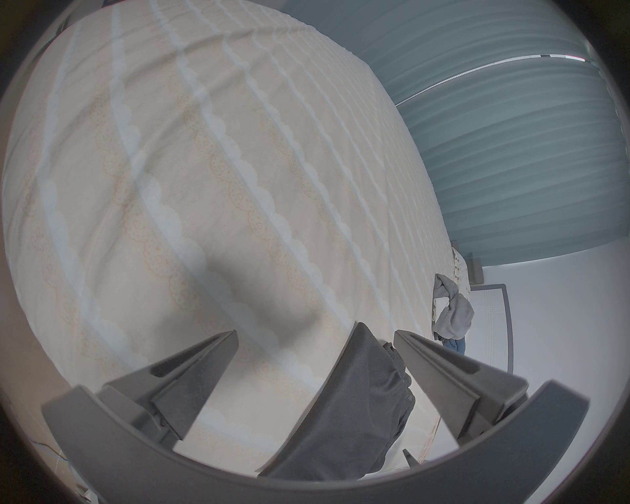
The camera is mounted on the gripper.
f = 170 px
Question: In terms of distance to the camera, which is greater: the point at (203,256) or the point at (347,323)?
Answer: The point at (347,323)

Question: How far does the point at (403,263) lie from the point of view of this shot, in millimetres?
Answer: 335 mm

Question: Are the camera and the point at (275,318) separated by more than 300 mm? True or false?
Answer: False

Question: how much behind the point at (286,165) is the point at (394,318)
Answer in millimetres.
Answer: 113 mm

Question: distance from camera to the point at (284,377), in millimetres?
Answer: 129 mm

